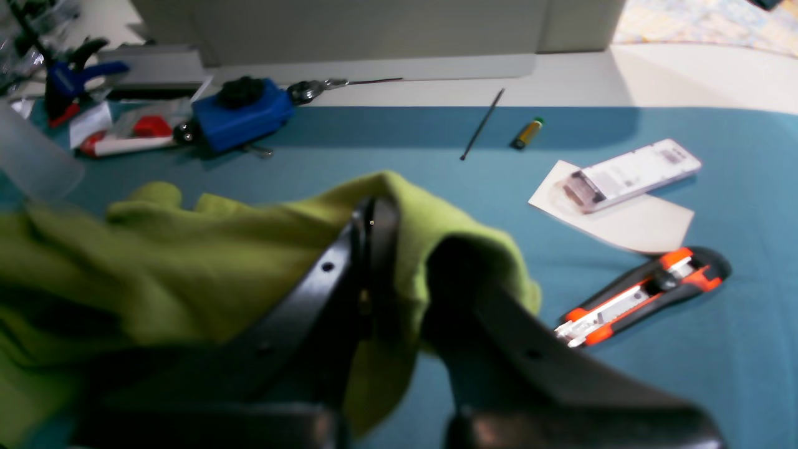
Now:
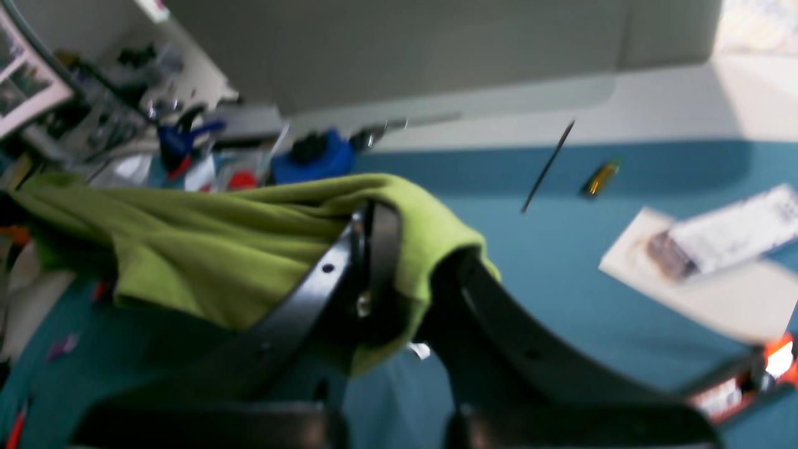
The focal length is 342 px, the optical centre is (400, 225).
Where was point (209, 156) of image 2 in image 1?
[104, 103]
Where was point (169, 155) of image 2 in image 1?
[54, 97]
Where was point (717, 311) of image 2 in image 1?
[621, 233]
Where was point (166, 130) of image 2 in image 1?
[56, 65]
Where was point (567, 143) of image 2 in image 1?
[498, 106]
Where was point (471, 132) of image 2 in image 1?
[411, 92]
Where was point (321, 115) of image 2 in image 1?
[253, 67]
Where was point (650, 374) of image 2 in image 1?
[572, 285]
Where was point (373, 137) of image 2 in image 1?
[312, 91]
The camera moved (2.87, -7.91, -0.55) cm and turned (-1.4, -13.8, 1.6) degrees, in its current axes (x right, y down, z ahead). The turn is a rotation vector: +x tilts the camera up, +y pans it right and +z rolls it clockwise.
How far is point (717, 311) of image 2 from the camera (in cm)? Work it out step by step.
Match in image 1: (621, 233)
Lens distortion: small
With the camera's turn undone = (621, 233) rotated by (1.4, 13.8, -1.6) degrees = (763, 217)
Parallax in y = 217 − 311 = -94 px
Pixels from centre = 217 − 225 = -8 px
Depth = (focal length × move down − pixels from centre × move ahead) ÷ parallax = (342 × (-7.91) − (-8) × (-0.55)) ÷ (-94) = (-2705.22 − 4.4) ÷ (-94) = -2709.62 ÷ (-94) = 28.8 cm
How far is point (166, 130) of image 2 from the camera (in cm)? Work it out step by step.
Match in image 1: (56, 65)
Lens distortion: small
With the camera's turn undone = (56, 65) rotated by (1.4, 13.8, -1.6) degrees = (186, 91)
Parallax in y = 91 − 130 = -39 px
Pixels from centre = 91 − 225 = -134 px
Depth = (focal length × move down − pixels from centre × move ahead) ÷ parallax = (342 × (-7.91) − (-134) × (-0.55)) ÷ (-39) = (-2705.22 − 73.7) ÷ (-39) = -2778.92 ÷ (-39) = 71.3 cm
